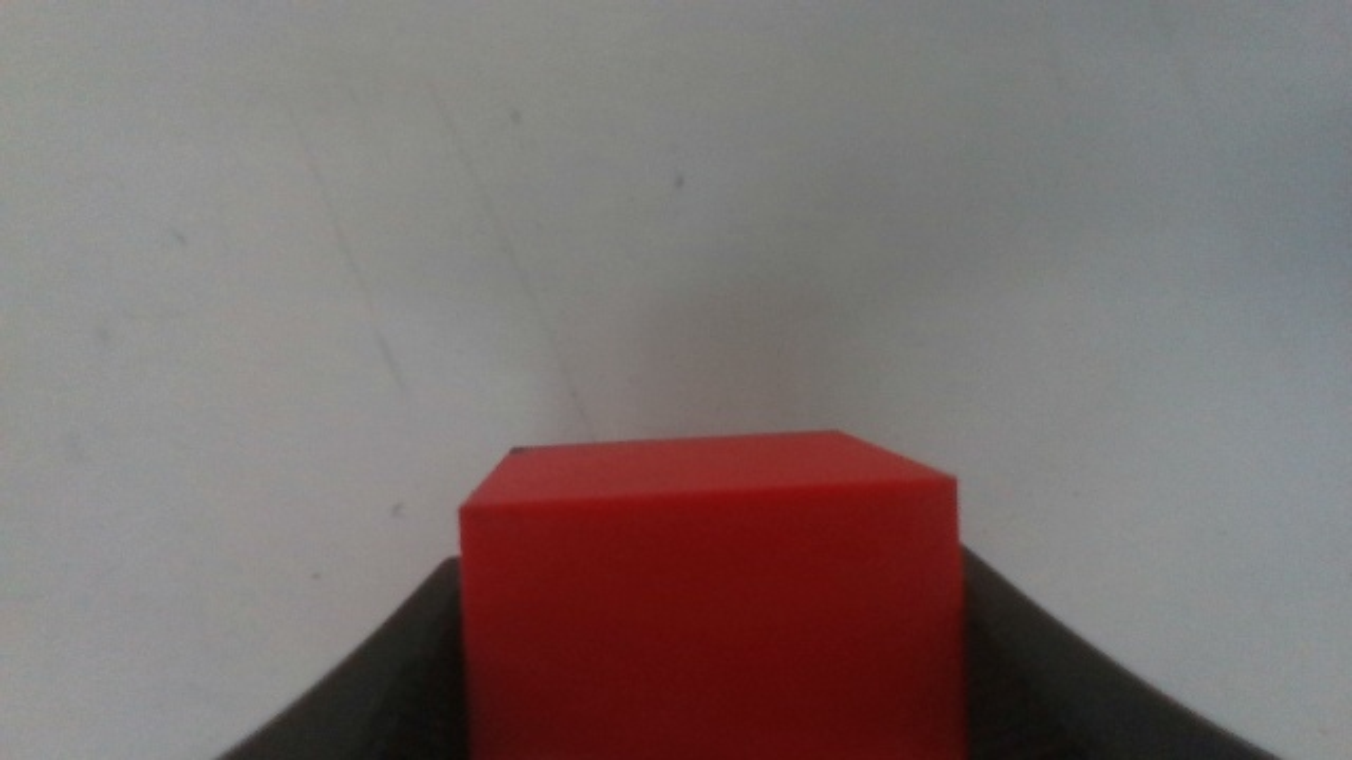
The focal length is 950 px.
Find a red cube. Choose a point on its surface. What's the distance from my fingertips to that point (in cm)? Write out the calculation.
Where the fingertips would meet: pixel (716, 614), depth ~ 11.9 cm
Red cube: pixel (710, 579), depth ~ 10.0 cm
Ahead = object depth - fingertip depth = 10.0 - 11.9 = -1.9 cm
Right of the fingertips ~ -0.1 cm
Down from the fingertips ~ -0.8 cm
Straight-line distance = sqrt(ahead**2 + right**2 + down**2) = sqrt((-1.9)**2 + (-0.1)**2 + (-0.8)**2) = 2.1 cm
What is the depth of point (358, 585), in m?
0.159
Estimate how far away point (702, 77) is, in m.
0.163
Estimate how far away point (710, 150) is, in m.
0.163
